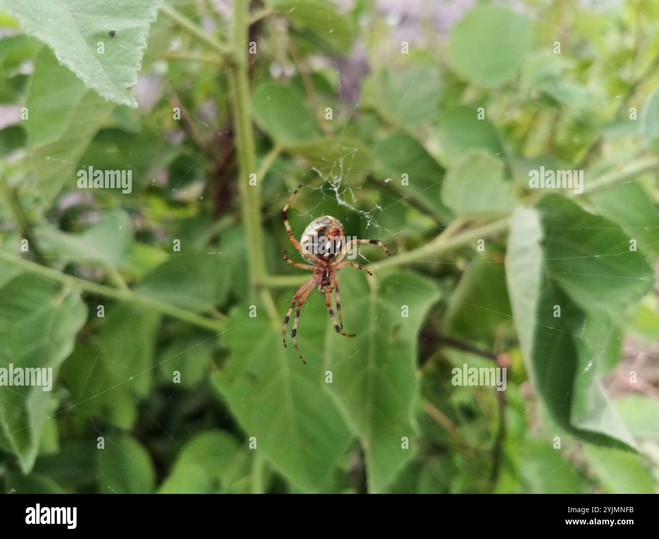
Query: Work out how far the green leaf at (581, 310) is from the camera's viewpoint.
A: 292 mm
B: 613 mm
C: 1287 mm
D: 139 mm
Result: D
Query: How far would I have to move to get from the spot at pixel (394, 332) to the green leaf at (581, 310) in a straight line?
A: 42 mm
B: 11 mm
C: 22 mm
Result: A
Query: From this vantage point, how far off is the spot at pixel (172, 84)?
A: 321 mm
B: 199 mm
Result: B
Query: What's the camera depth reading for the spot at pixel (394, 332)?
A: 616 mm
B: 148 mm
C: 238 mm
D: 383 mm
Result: B
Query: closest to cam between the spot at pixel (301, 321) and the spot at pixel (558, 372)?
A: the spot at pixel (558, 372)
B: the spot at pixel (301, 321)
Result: A
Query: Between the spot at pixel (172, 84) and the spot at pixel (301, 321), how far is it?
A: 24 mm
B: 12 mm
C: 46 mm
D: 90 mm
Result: D
